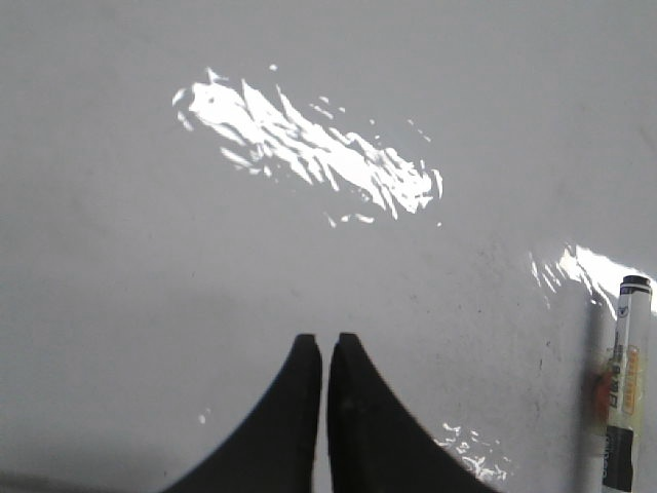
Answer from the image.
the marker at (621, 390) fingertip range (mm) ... 209
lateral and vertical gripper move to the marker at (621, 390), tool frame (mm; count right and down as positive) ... (149, 95)
